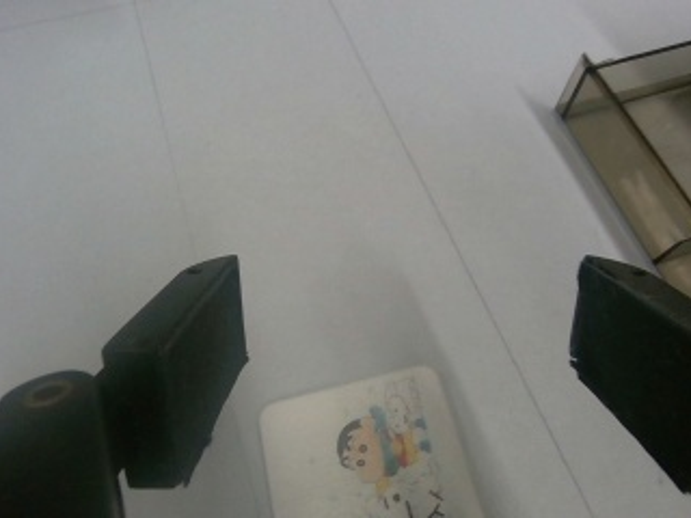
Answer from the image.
Depth of the surface at (448, 497) from the viewer in centimetres? 13.2cm
Depth of the surface at (648, 171) from the viewer in centimetres? 15.5cm
Depth of the surface at (681, 260) from the viewer in centimetres? 15.2cm
Depth of the surface at (221, 292) from the viewer in centimetres? 8.6cm
